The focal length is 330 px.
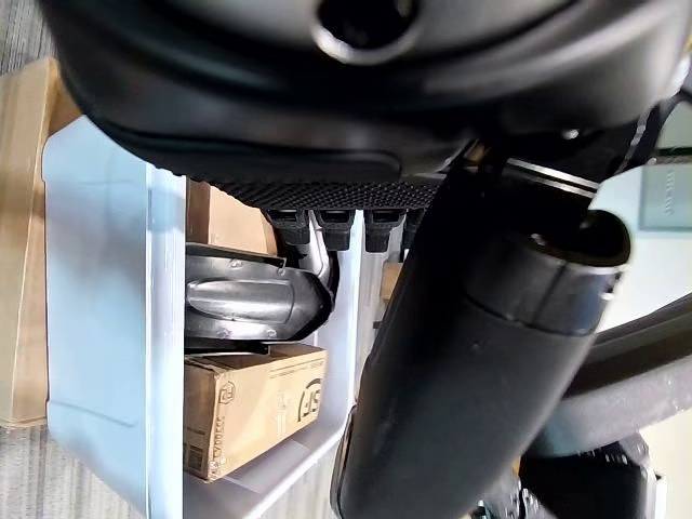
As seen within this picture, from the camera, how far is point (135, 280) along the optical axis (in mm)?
298

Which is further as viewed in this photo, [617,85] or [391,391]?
[391,391]

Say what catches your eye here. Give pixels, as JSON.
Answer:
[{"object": "cardboard carton", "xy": [254, 406]}]

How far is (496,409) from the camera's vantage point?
0.062m

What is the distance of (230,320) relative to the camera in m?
0.435

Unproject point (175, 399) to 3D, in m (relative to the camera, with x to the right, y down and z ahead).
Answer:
(-0.174, 0.115, 0.305)

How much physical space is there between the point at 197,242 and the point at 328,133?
409mm

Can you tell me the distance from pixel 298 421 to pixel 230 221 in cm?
34.1

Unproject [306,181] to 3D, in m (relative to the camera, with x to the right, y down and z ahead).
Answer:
(-0.012, -0.019, 0.067)

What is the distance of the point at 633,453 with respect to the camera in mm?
192

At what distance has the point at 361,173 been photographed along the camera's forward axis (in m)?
0.063

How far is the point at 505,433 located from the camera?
64mm

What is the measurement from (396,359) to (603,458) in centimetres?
21.0

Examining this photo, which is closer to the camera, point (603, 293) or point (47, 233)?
point (603, 293)

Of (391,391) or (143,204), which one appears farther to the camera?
(143,204)

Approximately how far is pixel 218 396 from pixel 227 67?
43.5cm

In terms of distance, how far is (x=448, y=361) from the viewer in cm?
6.0

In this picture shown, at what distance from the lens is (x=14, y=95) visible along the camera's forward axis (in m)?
0.467
